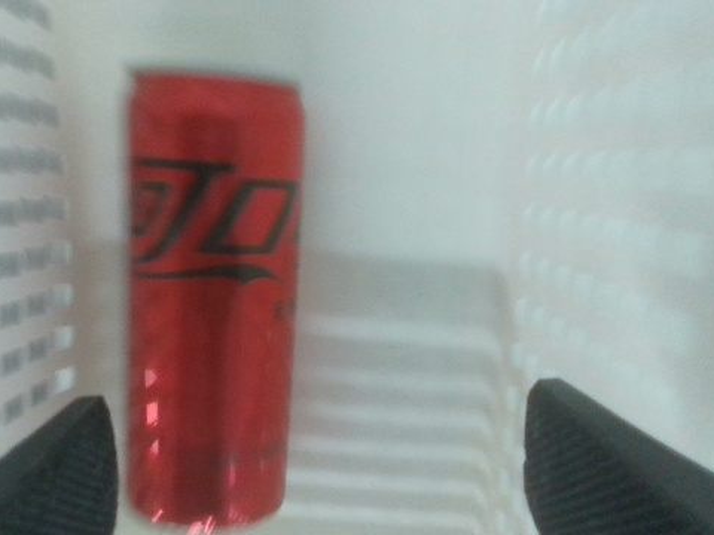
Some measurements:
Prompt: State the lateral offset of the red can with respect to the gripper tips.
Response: 29 mm to the left

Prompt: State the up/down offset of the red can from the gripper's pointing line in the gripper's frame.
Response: 43 mm up

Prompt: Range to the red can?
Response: roughly 184 mm

